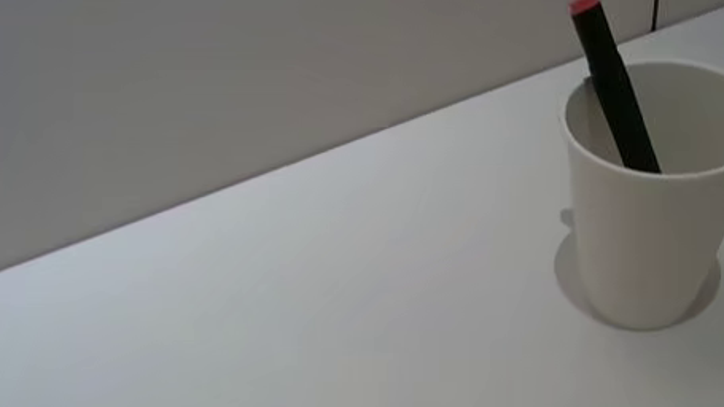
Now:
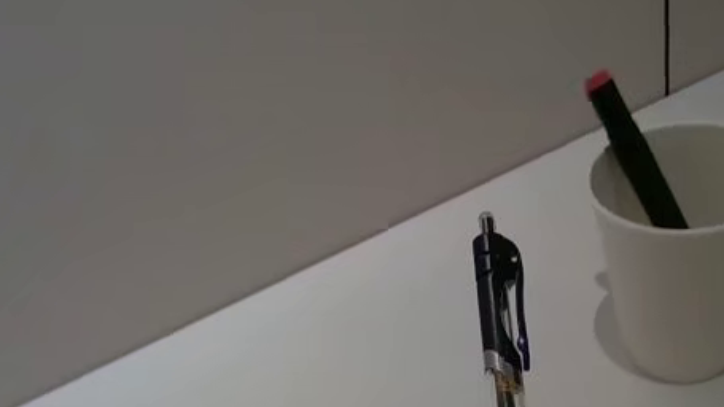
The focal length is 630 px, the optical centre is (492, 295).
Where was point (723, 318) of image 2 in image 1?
[678, 270]
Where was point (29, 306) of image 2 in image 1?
out of view
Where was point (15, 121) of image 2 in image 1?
out of view
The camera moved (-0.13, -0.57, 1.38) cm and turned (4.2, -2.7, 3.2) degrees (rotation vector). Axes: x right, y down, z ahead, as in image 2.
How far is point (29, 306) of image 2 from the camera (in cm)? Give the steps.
Match in image 1: out of view, so can't triangulate
Estimated depth ≈ 37.9 cm
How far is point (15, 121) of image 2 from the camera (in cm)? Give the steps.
Match in image 1: out of view, so can't triangulate
Estimated depth ≈ 32.2 cm
